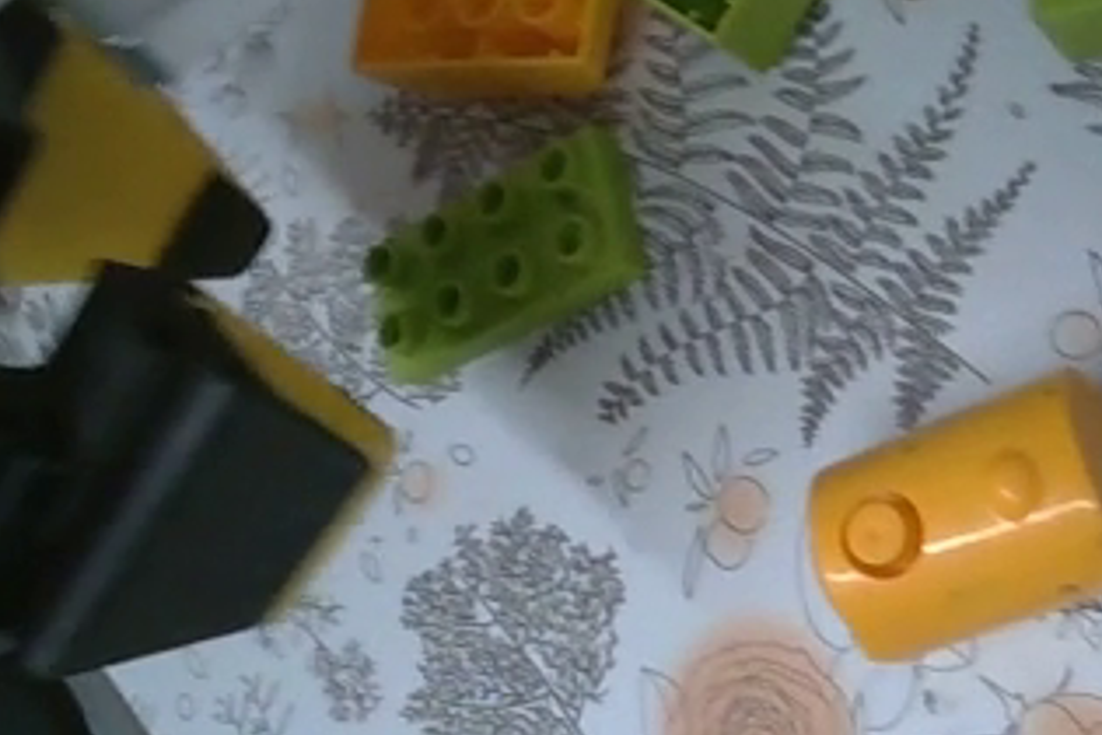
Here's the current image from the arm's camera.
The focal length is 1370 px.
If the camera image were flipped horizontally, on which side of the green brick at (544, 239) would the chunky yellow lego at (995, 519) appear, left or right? left
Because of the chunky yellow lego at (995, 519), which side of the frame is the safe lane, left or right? left
